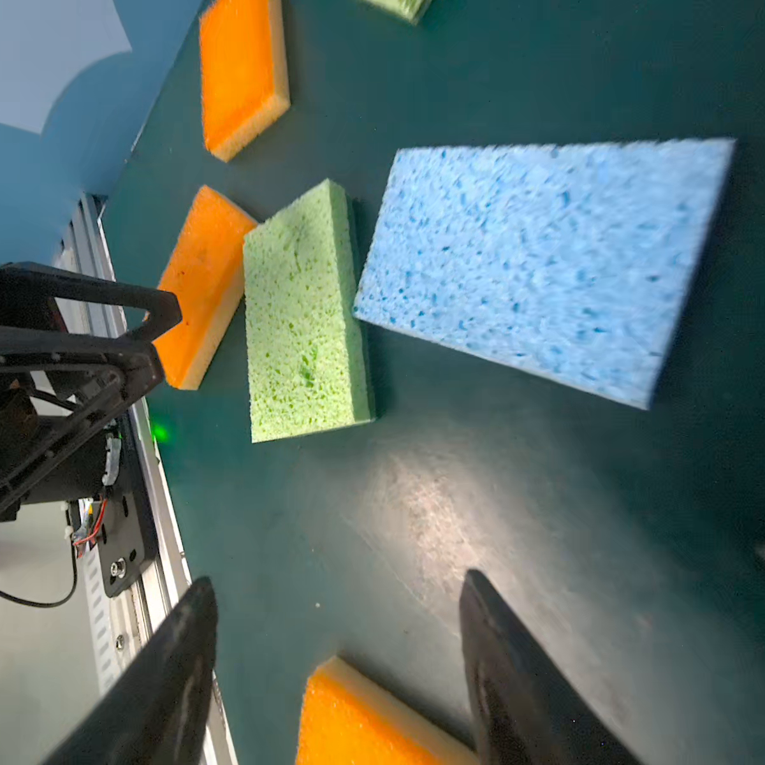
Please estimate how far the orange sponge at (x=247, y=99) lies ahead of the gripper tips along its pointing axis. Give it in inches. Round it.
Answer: Something like 10 in.
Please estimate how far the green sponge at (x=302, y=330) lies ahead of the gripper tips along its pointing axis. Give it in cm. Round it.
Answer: 14 cm or so.
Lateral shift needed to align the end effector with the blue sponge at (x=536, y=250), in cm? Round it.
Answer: Something like 8 cm to the right.
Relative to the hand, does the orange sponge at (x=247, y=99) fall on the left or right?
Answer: Confirmed: left.
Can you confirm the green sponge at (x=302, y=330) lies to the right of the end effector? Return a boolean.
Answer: false
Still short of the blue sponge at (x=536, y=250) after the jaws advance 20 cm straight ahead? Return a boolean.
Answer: false
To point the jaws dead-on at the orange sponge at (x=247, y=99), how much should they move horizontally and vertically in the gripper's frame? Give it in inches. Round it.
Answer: It's 2 in to the left and 4 in up.
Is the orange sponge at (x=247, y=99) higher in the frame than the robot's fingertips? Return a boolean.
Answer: True.
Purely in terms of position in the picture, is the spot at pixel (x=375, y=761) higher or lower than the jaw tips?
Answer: In the picture, the spot at pixel (x=375, y=761) appears lower than the jaw tips.
